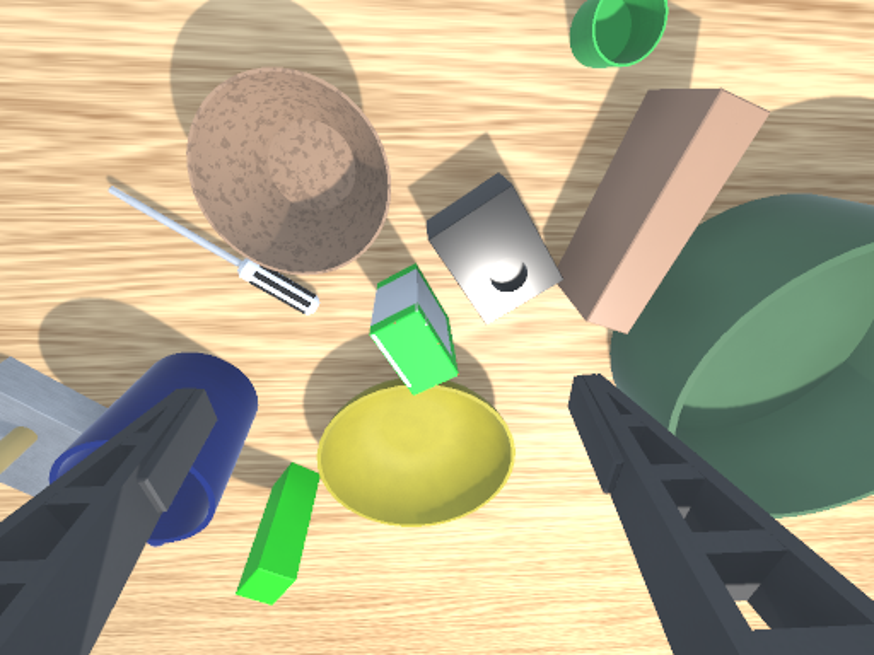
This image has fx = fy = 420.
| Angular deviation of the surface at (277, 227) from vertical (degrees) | 25 |
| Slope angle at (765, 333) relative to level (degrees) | 0 |
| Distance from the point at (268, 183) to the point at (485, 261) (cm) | 13.7 |
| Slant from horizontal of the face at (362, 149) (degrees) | 64 |
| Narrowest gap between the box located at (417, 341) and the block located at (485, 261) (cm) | 2.1 |
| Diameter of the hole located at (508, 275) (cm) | 2.3 |
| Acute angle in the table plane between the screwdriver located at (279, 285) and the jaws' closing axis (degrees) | 38 |
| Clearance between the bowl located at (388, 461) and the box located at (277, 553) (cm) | 2.8 |
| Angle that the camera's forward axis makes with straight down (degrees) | 29 |
